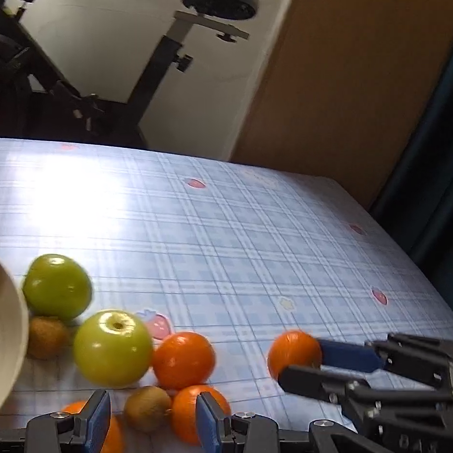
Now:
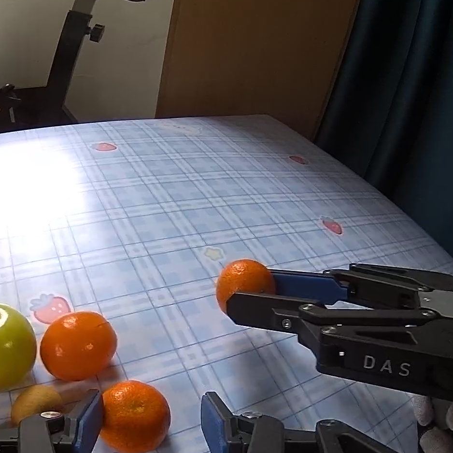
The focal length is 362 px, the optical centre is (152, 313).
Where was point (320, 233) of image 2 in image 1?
[370, 302]
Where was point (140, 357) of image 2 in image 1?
[227, 380]
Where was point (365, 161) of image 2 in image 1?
[411, 239]
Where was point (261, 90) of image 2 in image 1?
[331, 155]
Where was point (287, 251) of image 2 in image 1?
[343, 312]
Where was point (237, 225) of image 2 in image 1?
[306, 282]
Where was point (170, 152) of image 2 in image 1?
[251, 202]
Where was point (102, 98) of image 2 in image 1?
[173, 125]
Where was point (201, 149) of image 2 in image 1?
[278, 204]
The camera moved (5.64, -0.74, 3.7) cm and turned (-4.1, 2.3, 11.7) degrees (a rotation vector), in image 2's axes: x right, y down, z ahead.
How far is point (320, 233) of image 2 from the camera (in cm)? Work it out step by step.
Match in image 1: (370, 302)
Lens distortion: too large to triangulate
Depth by eye ≈ 33.5 cm
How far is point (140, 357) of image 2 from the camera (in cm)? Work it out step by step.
Match in image 1: (227, 380)
Lens distortion: small
With the camera's turn undone = (227, 380) rotated by (4.1, -2.3, -11.7) degrees = (221, 338)
Parallax in x = 221 − 140 = 81 px
Pixels from centre = 221 − 152 = 69 px
Depth = (focal length × move right − pixels from centre × move ahead) ÷ parallax = (362 × 5.64 − 69 × 3.7) ÷ 81 = (2041.68 − 255.3) ÷ 81 = 1786.38 ÷ 81 = 22.1 cm
